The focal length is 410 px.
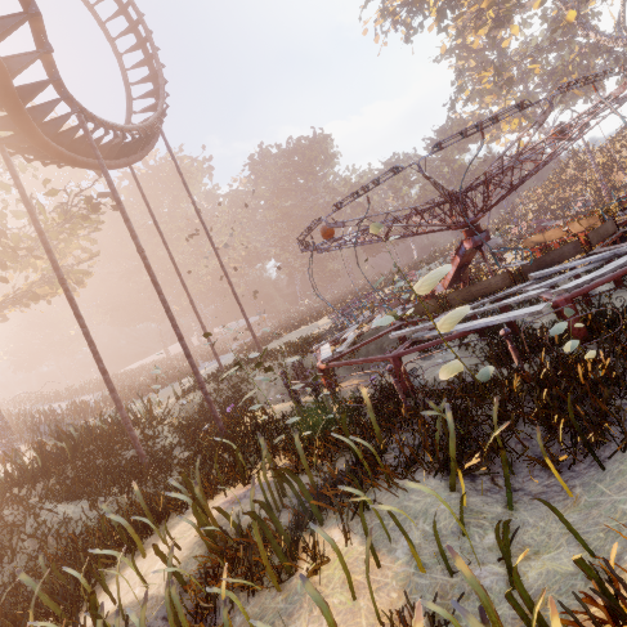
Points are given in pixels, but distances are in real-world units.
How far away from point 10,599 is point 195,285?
5905 cm

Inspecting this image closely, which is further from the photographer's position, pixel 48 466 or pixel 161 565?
pixel 48 466

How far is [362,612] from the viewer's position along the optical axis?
372cm

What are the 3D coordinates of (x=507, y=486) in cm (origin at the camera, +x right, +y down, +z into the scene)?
(199, 174, 420)

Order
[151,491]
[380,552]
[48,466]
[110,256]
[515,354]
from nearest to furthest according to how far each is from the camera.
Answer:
[380,552] → [515,354] → [151,491] → [48,466] → [110,256]

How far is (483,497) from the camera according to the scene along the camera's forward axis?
4.64m

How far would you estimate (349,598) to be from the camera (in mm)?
3927

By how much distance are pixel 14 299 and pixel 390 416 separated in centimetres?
2451

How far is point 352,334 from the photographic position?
13.4m

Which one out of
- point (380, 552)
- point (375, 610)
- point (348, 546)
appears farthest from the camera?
point (348, 546)

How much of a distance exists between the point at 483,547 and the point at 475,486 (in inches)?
47.5

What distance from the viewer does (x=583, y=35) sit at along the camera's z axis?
31.8 m

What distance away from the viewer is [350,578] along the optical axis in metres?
3.86

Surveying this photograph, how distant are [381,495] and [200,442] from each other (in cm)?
886

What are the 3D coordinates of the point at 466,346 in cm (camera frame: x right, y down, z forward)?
(352, 73, 926)

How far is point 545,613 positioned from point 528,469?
2.14 meters

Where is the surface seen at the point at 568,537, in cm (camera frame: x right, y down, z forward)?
(221, 192, 355)

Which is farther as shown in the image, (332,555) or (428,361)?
(428,361)

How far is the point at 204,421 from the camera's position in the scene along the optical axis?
1487cm

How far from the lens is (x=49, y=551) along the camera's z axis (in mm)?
8758

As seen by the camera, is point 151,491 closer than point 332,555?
No

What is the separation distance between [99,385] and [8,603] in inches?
1631

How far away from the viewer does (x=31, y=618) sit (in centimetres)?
601
